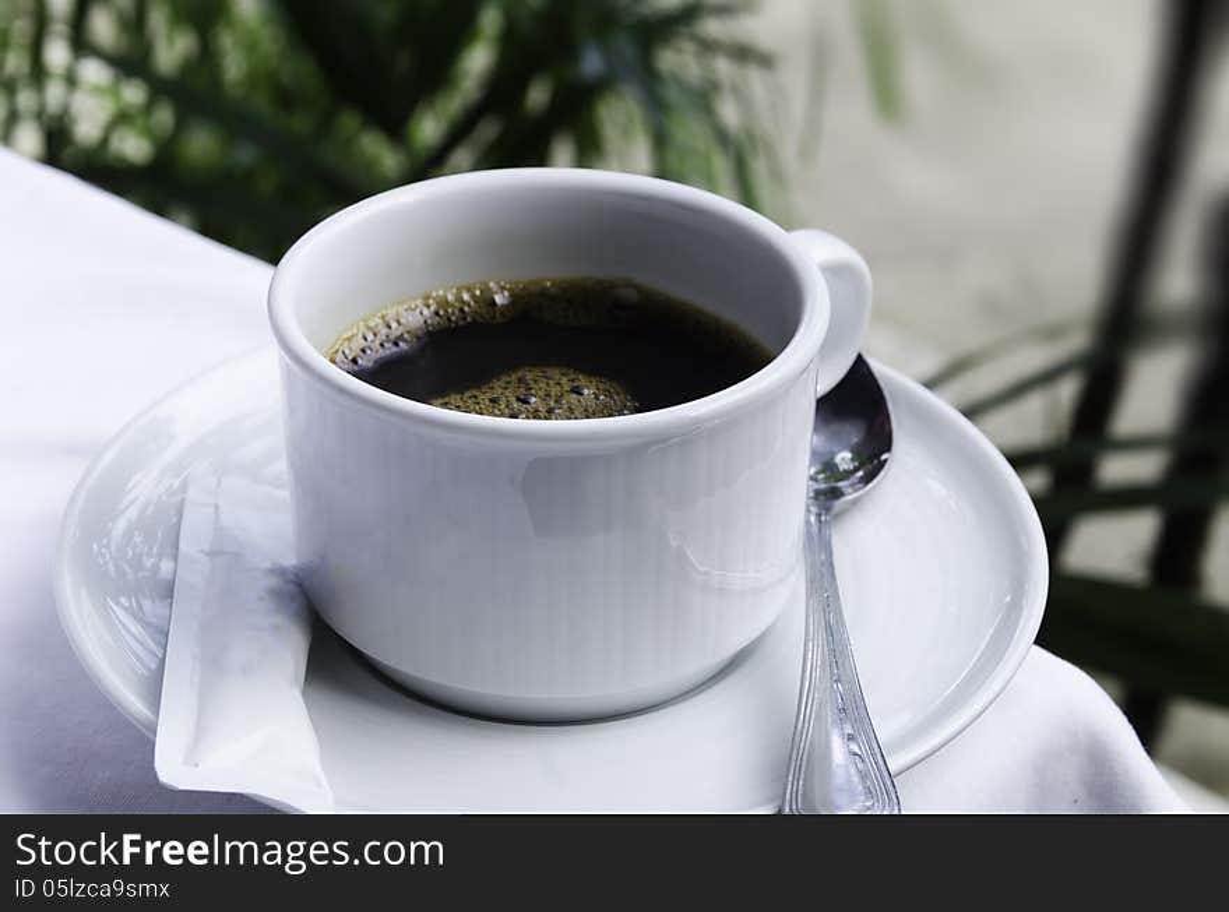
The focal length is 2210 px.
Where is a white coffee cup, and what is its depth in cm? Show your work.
Location: (555, 496)
Endpoints: (316, 605), (852, 253)
Span in pixels = √((852 − 316)² + (605 − 253)²) = 641 px
Physical span ≈ 9.4 cm
Depth = focal length × physical span ÷ span in pixels = 2210 × 9.4 ÷ 641 = 32.4 cm
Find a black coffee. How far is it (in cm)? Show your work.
Location: (549, 349)
Endpoints: (331, 349), (771, 354)
Span in pixels = √((771 − 331)² + (354 − 349)²) = 440 px
Physical span ≈ 7.6 cm
Depth = focal length × physical span ÷ span in pixels = 2210 × 7.6 ÷ 440 = 38.2 cm
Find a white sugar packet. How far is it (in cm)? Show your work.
Location: (238, 652)
Endpoints: (226, 479), (246, 792)
Span in pixels = √((246 − 226)² + (792 − 479)²) = 314 px
Physical span ≈ 4.6 cm
Depth = focal length × physical span ÷ span in pixels = 2210 × 4.6 ÷ 314 = 32.4 cm
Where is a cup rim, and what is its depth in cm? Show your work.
Location: (557, 428)
Endpoints: (268, 310), (826, 314)
Span in pixels = √((826 − 268)² + (314 − 310)²) = 558 px
Physical span ≈ 8.1 cm
Depth = focal length × physical span ÷ span in pixels = 2210 × 8.1 ÷ 558 = 32.1 cm
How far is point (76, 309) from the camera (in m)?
0.442
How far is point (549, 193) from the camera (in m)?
0.375
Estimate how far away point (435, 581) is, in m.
0.319
